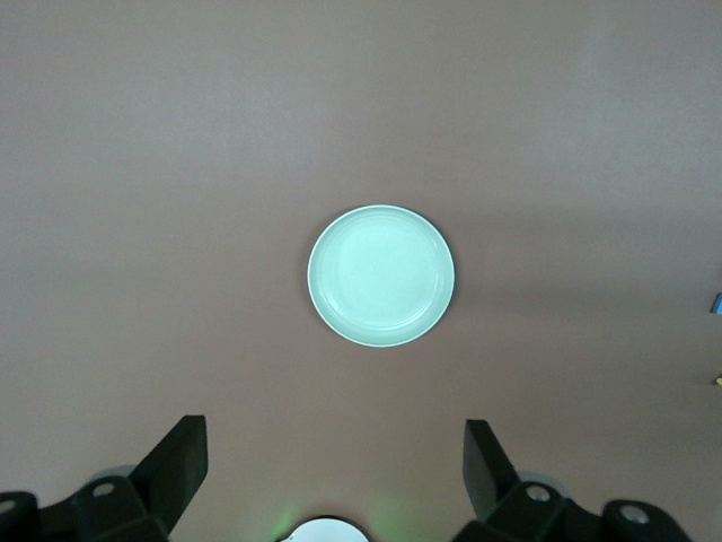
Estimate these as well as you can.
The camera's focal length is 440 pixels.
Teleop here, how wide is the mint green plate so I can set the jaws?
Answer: About 0.198 m across.
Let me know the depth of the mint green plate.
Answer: I'd say 0.614 m.
